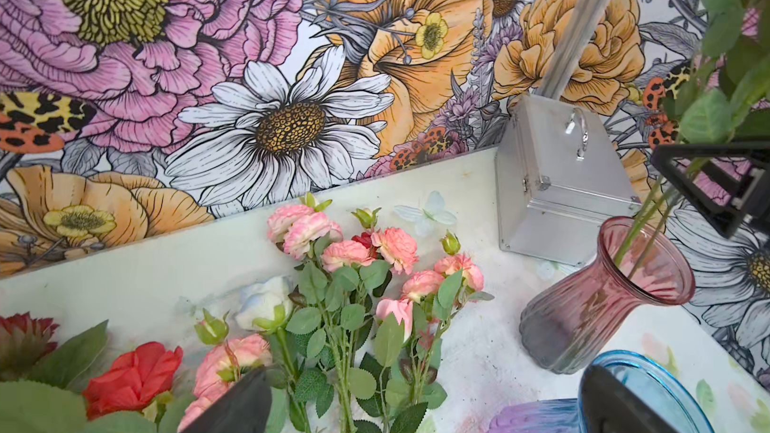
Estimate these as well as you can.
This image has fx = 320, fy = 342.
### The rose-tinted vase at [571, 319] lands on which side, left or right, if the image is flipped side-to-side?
left

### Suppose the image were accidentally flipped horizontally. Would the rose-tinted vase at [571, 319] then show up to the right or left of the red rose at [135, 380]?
left

